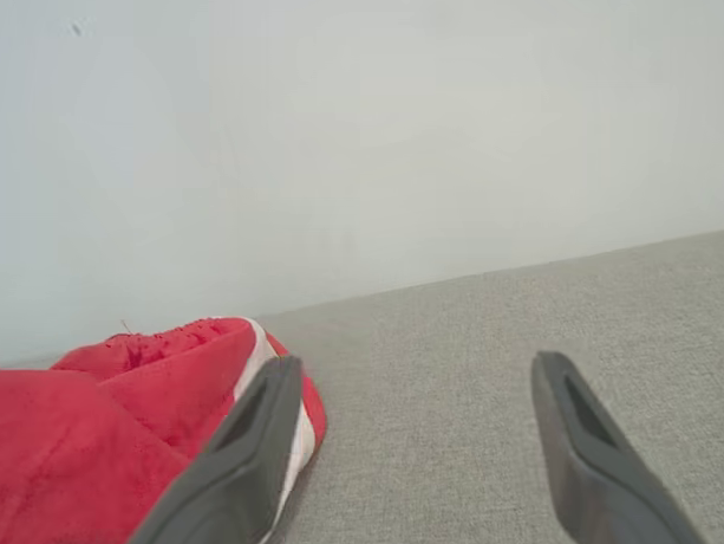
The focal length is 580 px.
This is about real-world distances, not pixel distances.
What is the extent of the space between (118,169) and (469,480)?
1.697 feet

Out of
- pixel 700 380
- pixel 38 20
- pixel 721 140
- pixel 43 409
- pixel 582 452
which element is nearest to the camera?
pixel 582 452

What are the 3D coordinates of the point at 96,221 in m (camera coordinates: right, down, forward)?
(-0.270, -0.049, 0.649)

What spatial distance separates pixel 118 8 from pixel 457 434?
50.0cm

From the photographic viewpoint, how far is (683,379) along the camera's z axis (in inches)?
10.09

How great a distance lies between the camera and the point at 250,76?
0.570m

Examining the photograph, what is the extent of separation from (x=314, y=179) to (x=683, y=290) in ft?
1.203

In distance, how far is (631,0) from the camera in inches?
19.36

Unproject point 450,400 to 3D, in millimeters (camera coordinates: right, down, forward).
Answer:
(46, 65, 287)

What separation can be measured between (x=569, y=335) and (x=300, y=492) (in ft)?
0.559

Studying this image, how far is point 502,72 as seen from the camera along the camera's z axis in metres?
0.531

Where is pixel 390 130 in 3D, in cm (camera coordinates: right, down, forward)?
(3.0, -13.1, 56.5)

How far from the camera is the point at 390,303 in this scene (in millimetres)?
422

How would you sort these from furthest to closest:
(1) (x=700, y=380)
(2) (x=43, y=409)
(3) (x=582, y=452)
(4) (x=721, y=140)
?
(4) (x=721, y=140), (1) (x=700, y=380), (2) (x=43, y=409), (3) (x=582, y=452)

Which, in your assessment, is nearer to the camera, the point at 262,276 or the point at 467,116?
the point at 467,116

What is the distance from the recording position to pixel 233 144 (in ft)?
1.955

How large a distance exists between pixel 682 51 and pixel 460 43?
0.632 feet

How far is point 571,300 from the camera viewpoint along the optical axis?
356 mm

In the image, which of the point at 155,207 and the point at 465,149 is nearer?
the point at 465,149

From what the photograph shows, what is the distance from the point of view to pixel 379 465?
0.256 m

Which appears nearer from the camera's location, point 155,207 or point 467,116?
point 467,116

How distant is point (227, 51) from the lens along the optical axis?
566mm

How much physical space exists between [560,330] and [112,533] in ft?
0.799
